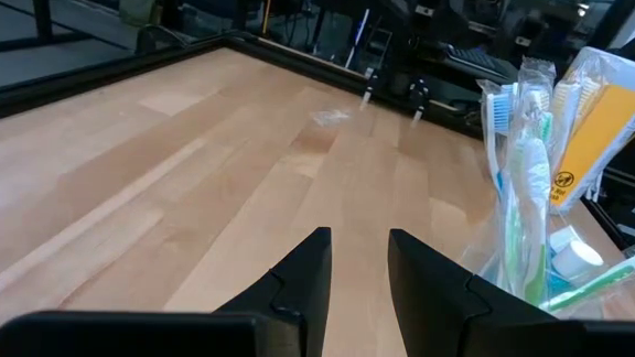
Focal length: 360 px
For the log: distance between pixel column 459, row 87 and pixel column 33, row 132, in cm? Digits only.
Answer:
107.1
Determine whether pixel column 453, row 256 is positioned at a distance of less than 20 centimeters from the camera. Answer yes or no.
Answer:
No
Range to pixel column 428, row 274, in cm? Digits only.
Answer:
7.3
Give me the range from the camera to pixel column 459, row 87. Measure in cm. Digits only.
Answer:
110.4
